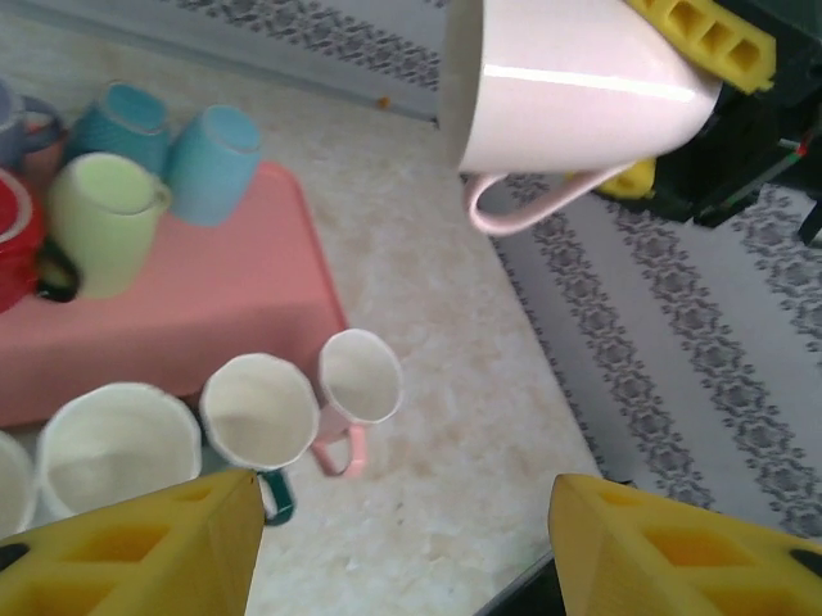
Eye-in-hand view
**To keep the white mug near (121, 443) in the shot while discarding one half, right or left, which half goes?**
right

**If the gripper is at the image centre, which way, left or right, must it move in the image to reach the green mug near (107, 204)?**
left

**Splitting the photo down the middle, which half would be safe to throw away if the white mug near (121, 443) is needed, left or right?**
right

